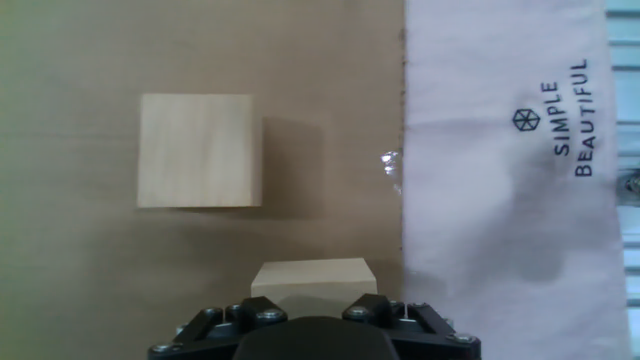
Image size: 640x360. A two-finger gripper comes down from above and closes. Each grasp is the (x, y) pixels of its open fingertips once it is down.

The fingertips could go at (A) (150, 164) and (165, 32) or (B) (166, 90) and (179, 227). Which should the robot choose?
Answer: B

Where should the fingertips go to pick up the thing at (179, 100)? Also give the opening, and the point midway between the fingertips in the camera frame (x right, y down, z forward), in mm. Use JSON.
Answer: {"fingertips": [[172, 92], [251, 219]], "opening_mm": 90, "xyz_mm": [-67, -12, 272]}

